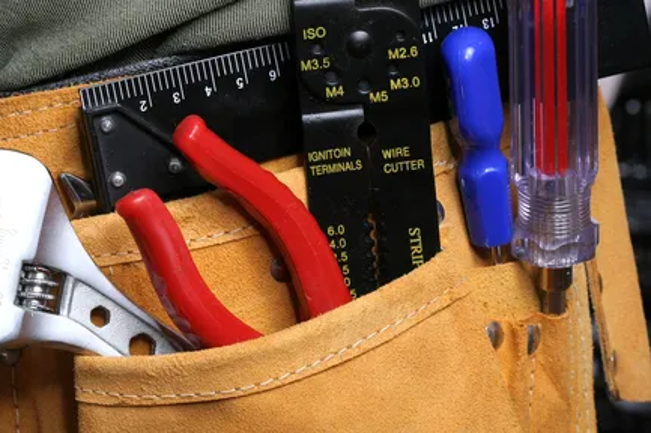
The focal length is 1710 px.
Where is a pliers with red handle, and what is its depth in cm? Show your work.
Location: (263, 206)
Opposite edges: (134, 191), (333, 308)
Size in the image = sqrt((333 - 134)^2 + (308 - 191)^2) = 231 px
Physical size: about 6.8 cm
Depth = focal length * physical size / size in the image = 1710 * 6.8 / 231 = 50.3 cm
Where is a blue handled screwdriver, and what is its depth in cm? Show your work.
Location: (480, 137)
Opposite edges: (468, 26), (495, 260)
Size in the image = sqrt((495 - 468)^2 + (260 - 26)^2) = 236 px
Physical size: about 7.2 cm
Depth = focal length * physical size / size in the image = 1710 * 7.2 / 236 = 52.2 cm
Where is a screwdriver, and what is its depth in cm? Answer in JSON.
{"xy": [554, 118], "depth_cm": 51.6}
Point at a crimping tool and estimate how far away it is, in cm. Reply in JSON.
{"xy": [366, 102], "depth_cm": 52.0}
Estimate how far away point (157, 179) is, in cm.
52.3
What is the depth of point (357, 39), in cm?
51.8
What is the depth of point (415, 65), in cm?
51.9
